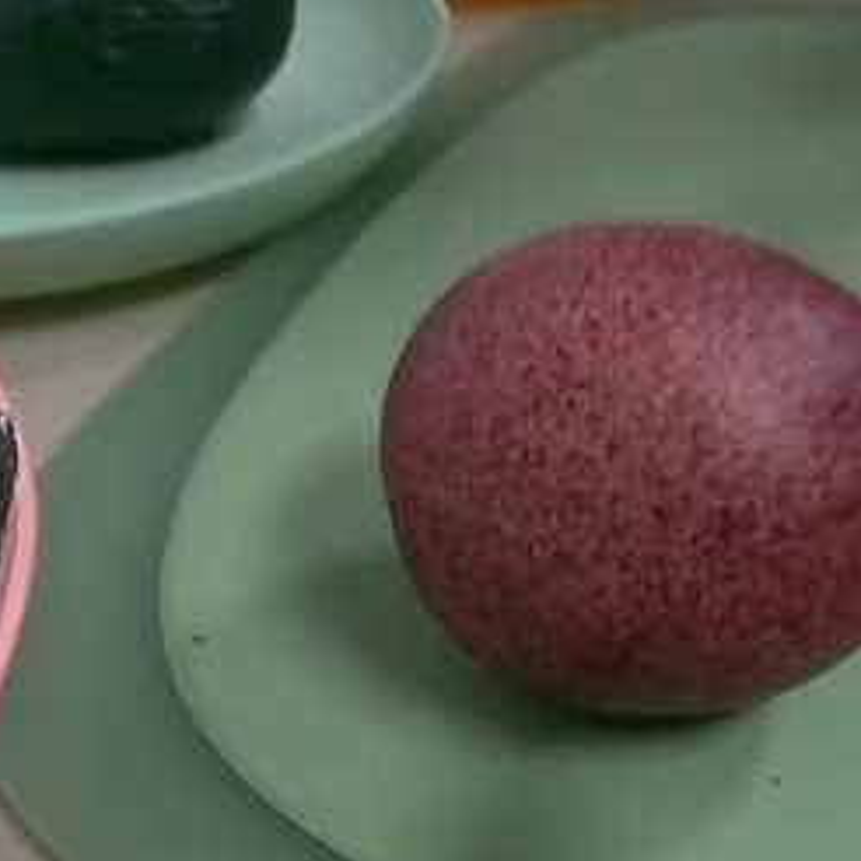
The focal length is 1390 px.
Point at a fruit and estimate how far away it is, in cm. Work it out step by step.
Pixel: (652, 467)
Edge pixels: (652, 225), (652, 715)
Size in pixels = 715 − 225 = 490 px
Physical size ≈ 5.5 cm
Distance = focal length × physical size ÷ size in pixels = 1390 × 5.5 ÷ 490 = 15.6 cm
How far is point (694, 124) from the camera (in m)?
0.301
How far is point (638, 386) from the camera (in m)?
0.144
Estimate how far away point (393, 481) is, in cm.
15.9
